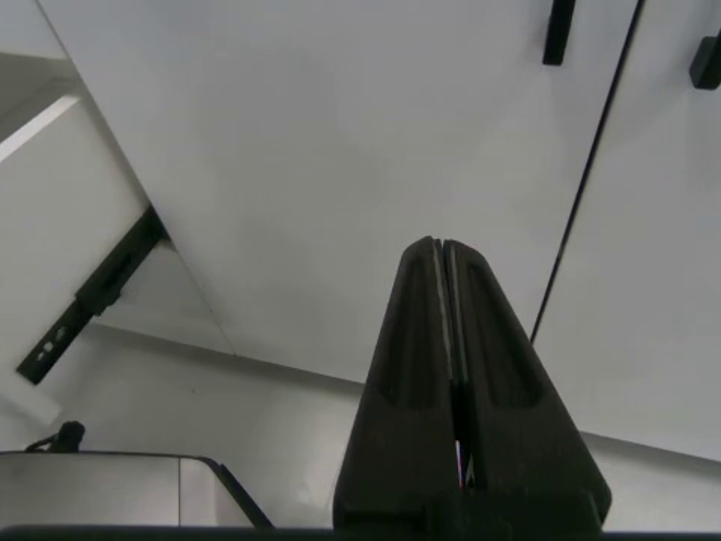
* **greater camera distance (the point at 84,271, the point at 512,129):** the point at 84,271
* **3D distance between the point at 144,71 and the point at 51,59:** 8.0 cm
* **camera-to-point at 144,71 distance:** 38.1 cm
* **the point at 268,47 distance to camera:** 33.4 cm
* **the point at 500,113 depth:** 32.4 cm
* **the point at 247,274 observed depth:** 56.0 cm
